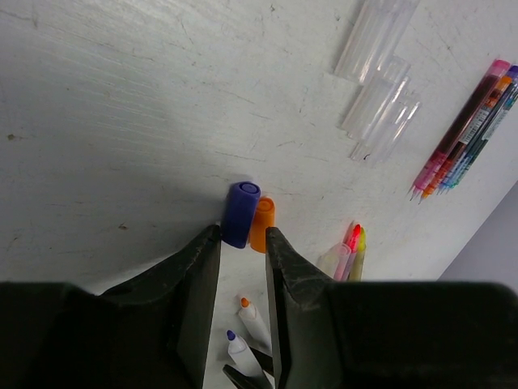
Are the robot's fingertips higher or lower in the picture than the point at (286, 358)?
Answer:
higher
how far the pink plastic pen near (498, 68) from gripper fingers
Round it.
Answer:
0.24 meters
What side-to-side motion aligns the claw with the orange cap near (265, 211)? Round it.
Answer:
0.01 meters right
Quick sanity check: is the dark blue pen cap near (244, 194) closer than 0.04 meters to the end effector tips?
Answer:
yes
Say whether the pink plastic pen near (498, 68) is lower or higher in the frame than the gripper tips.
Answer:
higher
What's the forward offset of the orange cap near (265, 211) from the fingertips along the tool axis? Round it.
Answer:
0.01 meters
